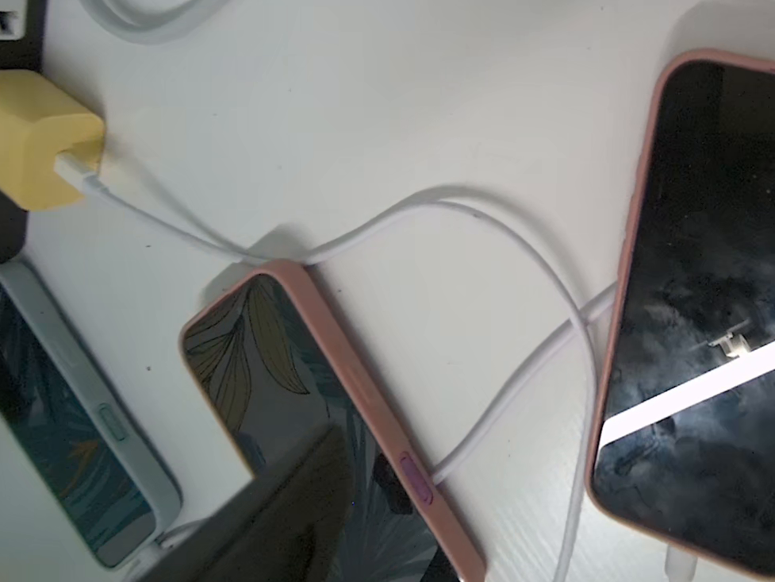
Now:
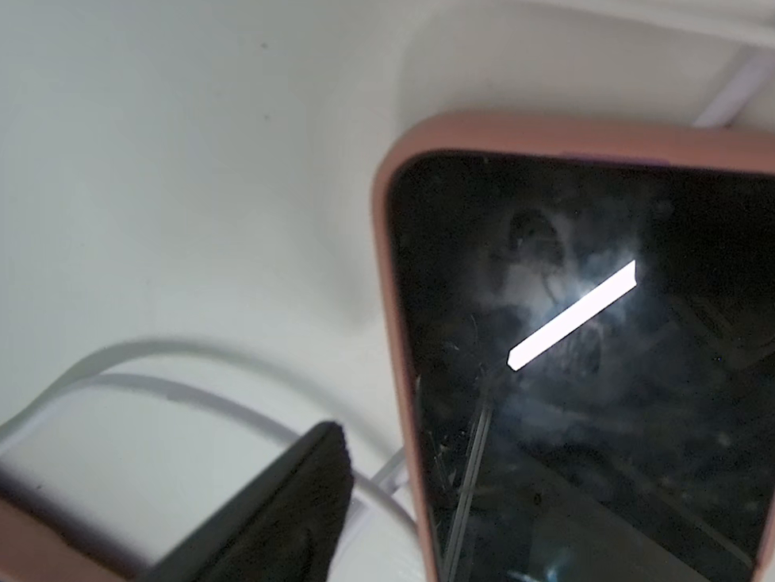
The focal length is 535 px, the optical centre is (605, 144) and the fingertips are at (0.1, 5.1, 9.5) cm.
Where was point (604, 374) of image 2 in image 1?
[764, 223]
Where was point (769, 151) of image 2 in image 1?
out of view
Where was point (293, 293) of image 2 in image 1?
[567, 166]
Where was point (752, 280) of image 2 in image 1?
out of view
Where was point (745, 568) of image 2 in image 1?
out of view
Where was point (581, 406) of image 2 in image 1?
[744, 246]
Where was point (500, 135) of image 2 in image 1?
[735, 58]
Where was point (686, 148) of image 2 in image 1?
out of view
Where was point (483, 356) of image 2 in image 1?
[690, 200]
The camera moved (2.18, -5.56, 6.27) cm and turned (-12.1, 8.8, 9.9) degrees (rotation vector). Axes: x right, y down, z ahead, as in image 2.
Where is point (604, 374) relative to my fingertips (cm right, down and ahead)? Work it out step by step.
In image 1: (764, 223)
Lens distortion: small
Corrected for the turn = (764, 223) rotated by (12.1, -8.8, -9.9) degrees = (679, 89)
Shift in y = 89 - 374 = -285 px
Pixels from centre = 89 - 144 = -55 px
Depth = (focal length * move down - pixels from centre * move ahead) / shift = (535 * (-5.56) - (-55) * 6.27) / (-285) = (-2974.6 - (-344.85)) / (-285) = -2629.75 / (-285) = 9.2 cm
Right of the camera: about 0.0 cm
Down from the camera: about 3.7 cm
From the fingertips = (right, down, depth) - fingertips = (0.0, 3.7, 9.2) - (0.1, 5.1, 9.5) = (-0.1, -1.4, -0.3) cm
Is that point where the fingertips would close? maybe
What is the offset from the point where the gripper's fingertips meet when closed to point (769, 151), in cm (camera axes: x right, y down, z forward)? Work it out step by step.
In image 1: out of view, so can't triangulate
Depth by eye: about 8.0 cm
Right of the camera = (x - centre x) * depth / focal length = (769 - 605) * 8.0 / 535 = 2.5 cm
Down from the camera = (y - centre y) * depth / focal length = (151 - 144) * 8.0 / 535 = 0.1 cm
From the fingertips = (right, down, depth) - fingertips = (2.5, 0.1, 8.0) - (0.1, 5.1, 9.5) = (2.4, -5.0, -1.5) cm
Is that point where the fingertips would close? no
